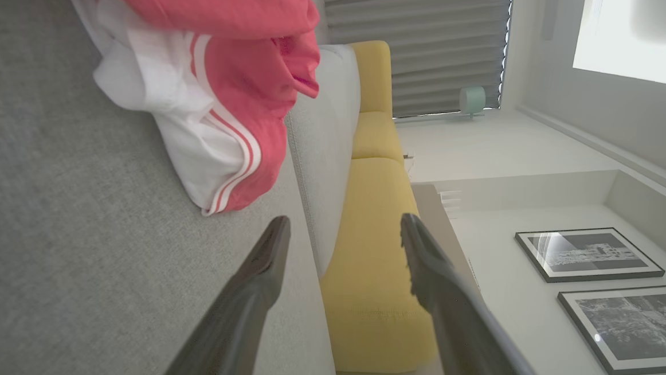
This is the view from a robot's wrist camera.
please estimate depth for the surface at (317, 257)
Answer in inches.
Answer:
Approximately 28.3 inches
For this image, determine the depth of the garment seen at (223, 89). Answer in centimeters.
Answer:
Approximately 18.7 centimeters
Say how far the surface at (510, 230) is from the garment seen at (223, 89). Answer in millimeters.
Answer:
Approximately 2072 millimeters
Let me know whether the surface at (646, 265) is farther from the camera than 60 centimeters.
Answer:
Yes
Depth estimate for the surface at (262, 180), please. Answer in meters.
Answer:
Approximately 0.209 meters
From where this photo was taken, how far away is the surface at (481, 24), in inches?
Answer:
Approximately 124.7 inches
